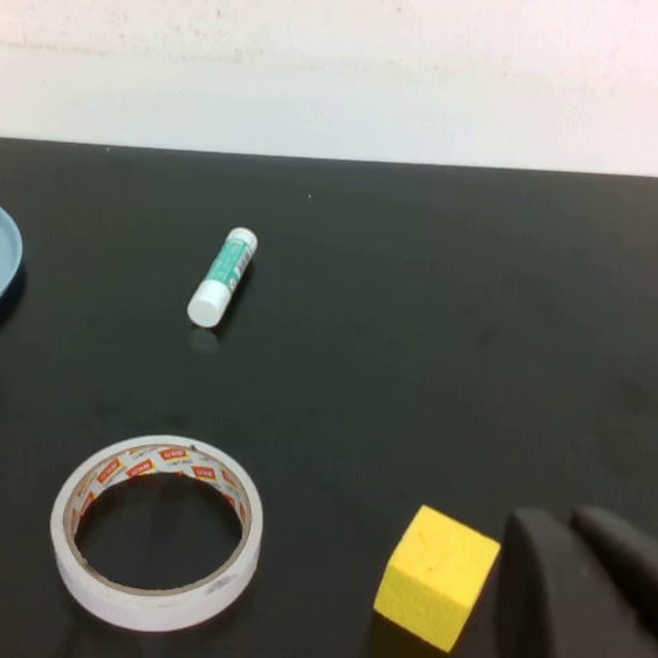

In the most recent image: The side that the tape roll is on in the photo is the left.
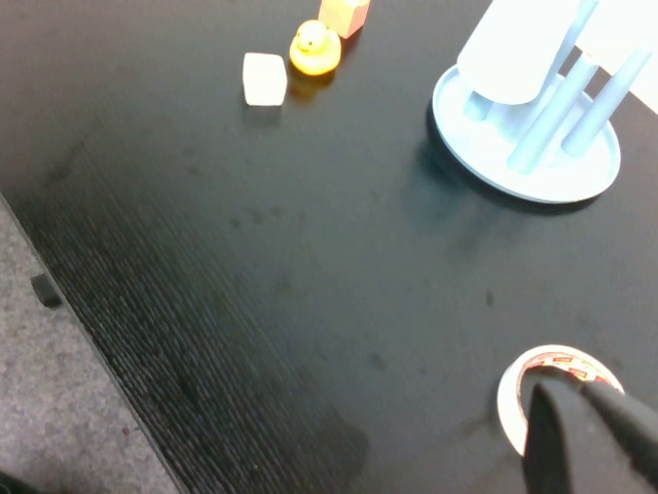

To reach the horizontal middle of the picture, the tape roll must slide left.
